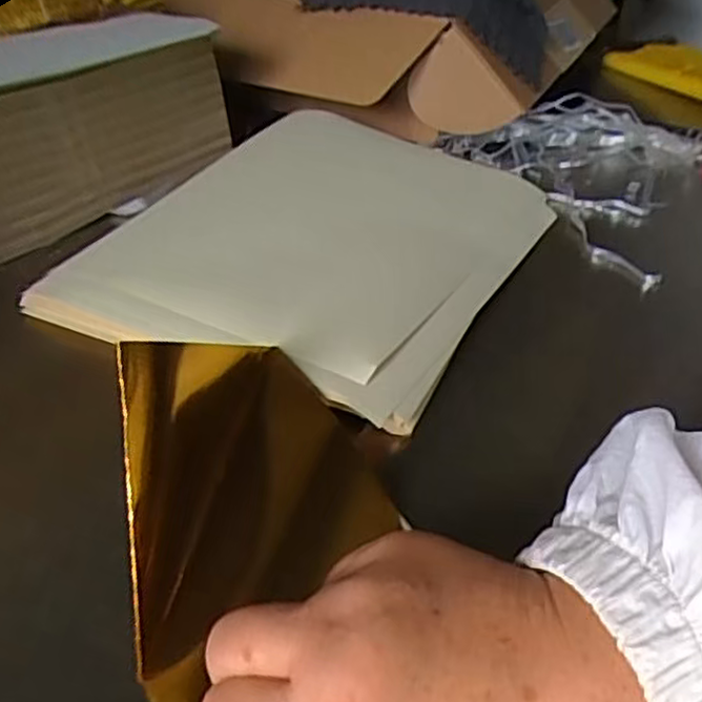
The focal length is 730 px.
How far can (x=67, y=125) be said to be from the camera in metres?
0.434

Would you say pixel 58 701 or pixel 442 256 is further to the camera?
pixel 442 256

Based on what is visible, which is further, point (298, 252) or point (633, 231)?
point (633, 231)

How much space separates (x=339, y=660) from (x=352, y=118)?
42.2 centimetres

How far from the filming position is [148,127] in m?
0.463

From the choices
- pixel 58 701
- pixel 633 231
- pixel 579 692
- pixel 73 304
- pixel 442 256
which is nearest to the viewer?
pixel 579 692

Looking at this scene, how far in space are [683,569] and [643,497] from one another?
23 mm

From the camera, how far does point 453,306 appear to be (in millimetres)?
378

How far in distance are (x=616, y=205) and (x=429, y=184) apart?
0.132 metres

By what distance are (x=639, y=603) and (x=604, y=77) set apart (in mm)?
601

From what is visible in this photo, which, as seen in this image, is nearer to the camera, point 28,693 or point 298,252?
point 28,693

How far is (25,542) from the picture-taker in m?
0.275

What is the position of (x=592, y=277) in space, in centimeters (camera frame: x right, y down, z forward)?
(14.3, -4.3, 43.3)

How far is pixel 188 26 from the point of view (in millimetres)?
473

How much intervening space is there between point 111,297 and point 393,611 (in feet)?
0.810

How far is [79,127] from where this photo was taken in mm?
436

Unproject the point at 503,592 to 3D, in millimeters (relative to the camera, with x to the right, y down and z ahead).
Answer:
(41, 65, 198)

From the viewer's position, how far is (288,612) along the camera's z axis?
0.194 m

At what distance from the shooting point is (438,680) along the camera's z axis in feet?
0.579

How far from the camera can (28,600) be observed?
0.838ft

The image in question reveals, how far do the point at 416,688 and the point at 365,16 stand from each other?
0.461 meters

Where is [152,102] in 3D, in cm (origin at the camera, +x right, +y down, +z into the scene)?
(-12.4, -15.5, 45.7)

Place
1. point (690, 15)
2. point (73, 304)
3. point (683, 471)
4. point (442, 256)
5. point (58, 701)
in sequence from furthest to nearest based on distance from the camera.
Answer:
point (690, 15), point (442, 256), point (73, 304), point (58, 701), point (683, 471)
